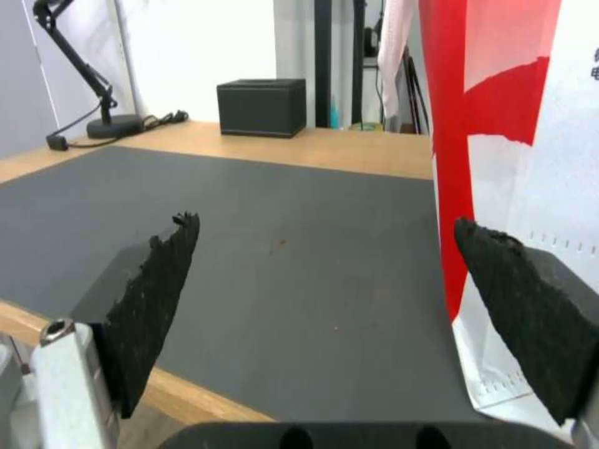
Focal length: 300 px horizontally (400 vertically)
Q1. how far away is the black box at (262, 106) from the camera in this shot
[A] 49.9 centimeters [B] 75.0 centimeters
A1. B

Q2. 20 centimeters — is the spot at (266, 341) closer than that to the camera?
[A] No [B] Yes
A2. A

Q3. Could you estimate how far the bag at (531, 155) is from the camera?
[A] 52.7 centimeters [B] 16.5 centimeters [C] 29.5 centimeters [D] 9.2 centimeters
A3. B

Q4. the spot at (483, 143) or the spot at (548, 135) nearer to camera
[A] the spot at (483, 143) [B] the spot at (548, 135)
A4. B

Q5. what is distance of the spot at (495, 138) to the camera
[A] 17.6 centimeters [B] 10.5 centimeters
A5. A

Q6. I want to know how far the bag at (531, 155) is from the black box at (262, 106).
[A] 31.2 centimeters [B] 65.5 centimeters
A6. B

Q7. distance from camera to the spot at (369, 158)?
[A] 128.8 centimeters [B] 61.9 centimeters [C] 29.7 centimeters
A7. B

